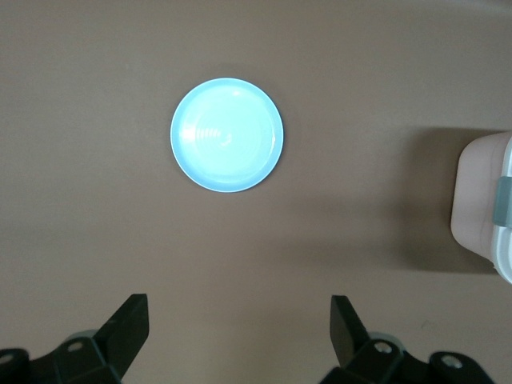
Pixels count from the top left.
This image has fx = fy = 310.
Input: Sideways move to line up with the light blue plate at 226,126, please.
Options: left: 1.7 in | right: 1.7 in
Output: left: 1.7 in
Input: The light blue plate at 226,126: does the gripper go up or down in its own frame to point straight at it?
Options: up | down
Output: up
